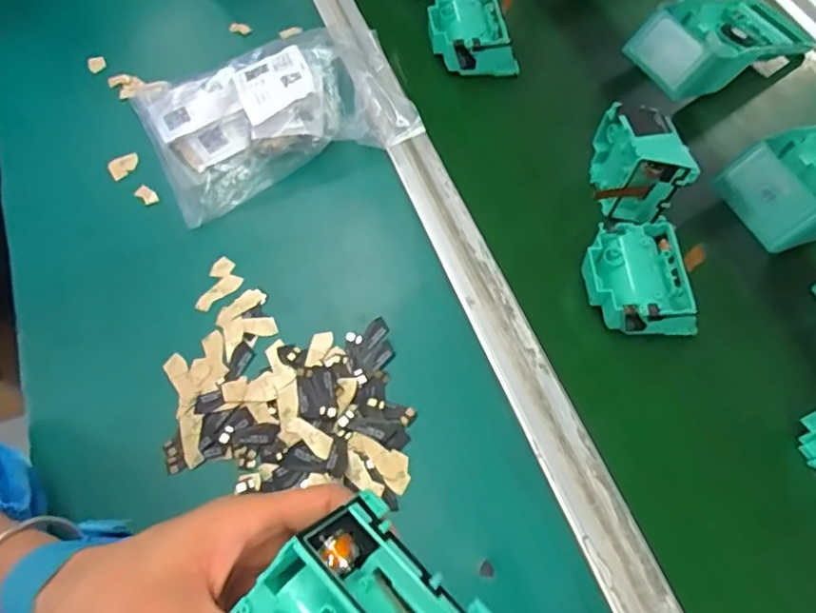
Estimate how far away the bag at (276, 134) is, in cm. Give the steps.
Endpoints: (158, 157), (382, 63)
Real size ≈ 20.1 cm
Size in the image = √((382 − 158)² + (157 − 63)²) = 243 px
Focal length ≈ 620 px
Depth = focal length × real size / size in the image = 620 × 20.1 / 243 = 51.3 cm
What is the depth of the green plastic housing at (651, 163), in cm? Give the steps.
Endpoints: (643, 105), (643, 224)
Real size ≈ 9.1 cm
Size in the image = 224 − 105 = 119 px
Depth = focal length × real size / size in the image = 620 × 9.1 / 119 = 47.4 cm
